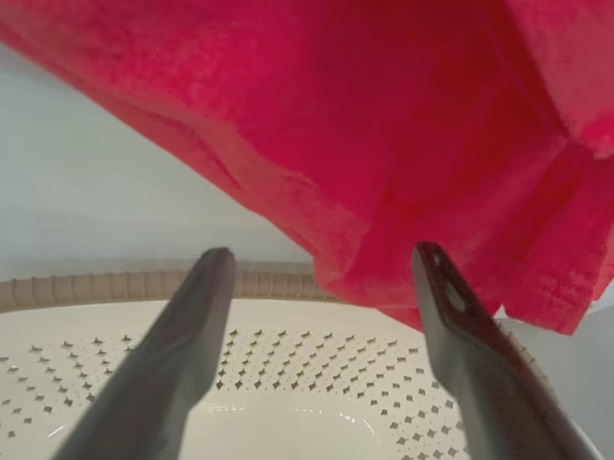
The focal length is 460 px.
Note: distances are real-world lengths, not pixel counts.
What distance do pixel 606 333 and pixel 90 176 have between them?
1.405 feet

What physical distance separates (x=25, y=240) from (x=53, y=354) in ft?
0.22

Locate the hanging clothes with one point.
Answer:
(346, 37)

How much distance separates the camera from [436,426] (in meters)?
0.25

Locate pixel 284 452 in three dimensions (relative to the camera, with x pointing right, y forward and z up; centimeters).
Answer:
(-1.3, 29.2, -13.1)

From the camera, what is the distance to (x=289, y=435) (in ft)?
0.97

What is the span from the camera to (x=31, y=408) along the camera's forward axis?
24.0cm

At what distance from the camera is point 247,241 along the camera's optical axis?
0.20m

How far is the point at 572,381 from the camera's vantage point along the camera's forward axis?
375mm

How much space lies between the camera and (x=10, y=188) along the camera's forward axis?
144 millimetres

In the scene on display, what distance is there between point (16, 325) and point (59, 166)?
0.09m

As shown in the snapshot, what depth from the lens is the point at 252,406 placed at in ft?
0.97

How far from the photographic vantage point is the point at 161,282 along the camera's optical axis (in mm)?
201

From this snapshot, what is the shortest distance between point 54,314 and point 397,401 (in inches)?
7.17

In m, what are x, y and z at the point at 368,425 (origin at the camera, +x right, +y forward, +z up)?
(0.037, 0.297, -0.119)
